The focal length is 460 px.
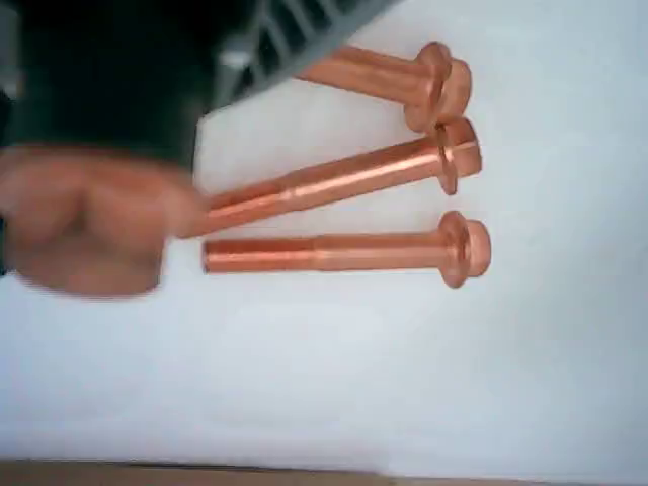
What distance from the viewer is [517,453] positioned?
0.168m

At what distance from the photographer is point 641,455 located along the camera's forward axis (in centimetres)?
17.0

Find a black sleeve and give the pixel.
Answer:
(106, 86)
